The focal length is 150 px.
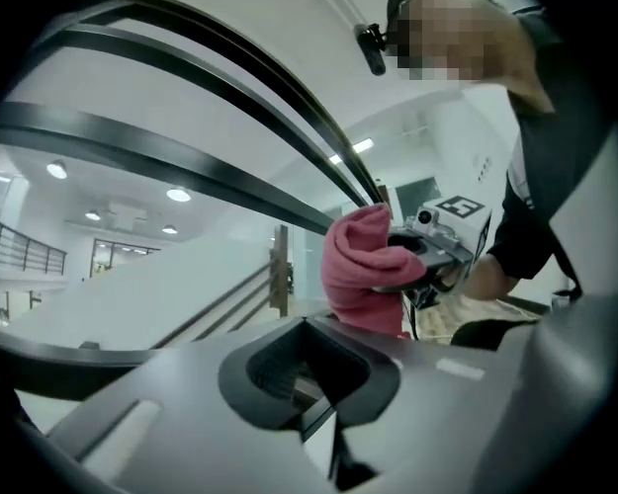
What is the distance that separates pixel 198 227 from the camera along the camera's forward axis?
4636mm

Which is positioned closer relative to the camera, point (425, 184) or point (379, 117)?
point (379, 117)

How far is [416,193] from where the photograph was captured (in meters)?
2.349

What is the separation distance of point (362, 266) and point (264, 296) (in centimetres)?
164.6

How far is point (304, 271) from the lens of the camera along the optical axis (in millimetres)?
3574

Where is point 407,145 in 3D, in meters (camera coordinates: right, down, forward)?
(2.074, -2.120, 2.452)

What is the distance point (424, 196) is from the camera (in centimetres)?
225.9

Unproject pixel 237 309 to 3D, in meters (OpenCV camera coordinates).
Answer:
(-0.682, 0.605, 1.286)

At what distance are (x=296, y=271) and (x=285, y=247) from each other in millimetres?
1682

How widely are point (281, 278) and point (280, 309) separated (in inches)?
14.60

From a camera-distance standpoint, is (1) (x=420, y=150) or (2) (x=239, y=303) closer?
(2) (x=239, y=303)

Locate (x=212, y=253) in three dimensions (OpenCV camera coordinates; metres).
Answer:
(-0.900, 0.059, 1.238)

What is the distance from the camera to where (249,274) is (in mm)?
1489

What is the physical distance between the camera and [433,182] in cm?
215.0

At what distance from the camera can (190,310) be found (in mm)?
971

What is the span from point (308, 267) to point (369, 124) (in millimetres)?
3069

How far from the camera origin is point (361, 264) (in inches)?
4.29

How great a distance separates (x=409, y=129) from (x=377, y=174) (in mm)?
1145

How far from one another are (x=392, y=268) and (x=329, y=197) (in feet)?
12.019

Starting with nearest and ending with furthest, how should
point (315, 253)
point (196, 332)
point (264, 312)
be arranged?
point (196, 332) → point (264, 312) → point (315, 253)

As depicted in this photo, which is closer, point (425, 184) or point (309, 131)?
point (309, 131)

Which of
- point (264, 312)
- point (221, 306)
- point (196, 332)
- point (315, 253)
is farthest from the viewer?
point (315, 253)

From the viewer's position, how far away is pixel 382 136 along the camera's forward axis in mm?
2454
